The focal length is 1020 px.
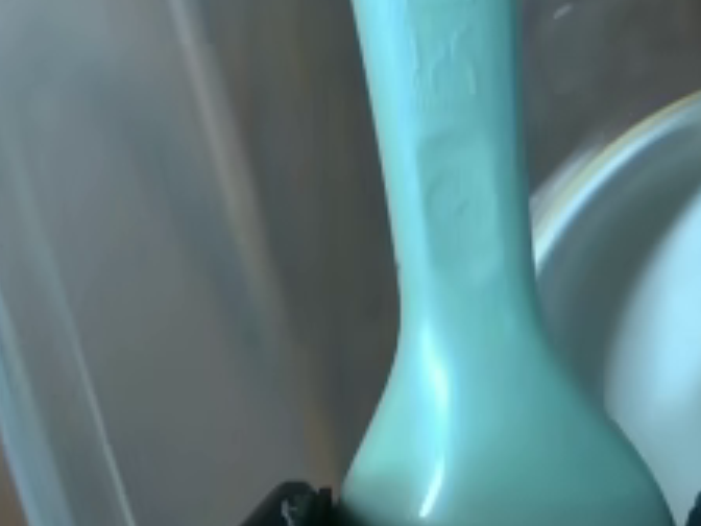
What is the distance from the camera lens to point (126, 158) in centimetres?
22.9

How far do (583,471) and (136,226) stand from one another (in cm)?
16.1

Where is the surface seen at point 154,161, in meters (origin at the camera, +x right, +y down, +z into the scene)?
(-0.041, -0.022, 0.228)

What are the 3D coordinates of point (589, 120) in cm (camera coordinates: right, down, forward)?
(5.2, -3.1, 21.3)

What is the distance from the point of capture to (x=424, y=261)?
0.288ft

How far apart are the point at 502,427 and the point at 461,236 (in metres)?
0.017

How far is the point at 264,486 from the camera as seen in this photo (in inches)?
9.26

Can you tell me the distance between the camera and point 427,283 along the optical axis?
0.088 m

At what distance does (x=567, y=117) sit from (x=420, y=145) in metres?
0.137

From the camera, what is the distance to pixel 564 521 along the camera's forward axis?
85mm

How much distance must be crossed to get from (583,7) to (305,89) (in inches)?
2.46

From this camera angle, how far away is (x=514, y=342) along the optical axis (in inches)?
3.44

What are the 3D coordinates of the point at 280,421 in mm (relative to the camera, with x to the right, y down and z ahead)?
(-15, 35, 232)

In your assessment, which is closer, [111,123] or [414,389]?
[414,389]

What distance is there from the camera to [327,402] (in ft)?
0.755

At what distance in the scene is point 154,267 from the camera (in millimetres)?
231

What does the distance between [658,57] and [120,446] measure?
146 mm

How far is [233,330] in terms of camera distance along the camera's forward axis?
23.1cm

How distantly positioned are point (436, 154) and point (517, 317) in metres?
0.016

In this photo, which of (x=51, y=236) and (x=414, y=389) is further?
(x=51, y=236)
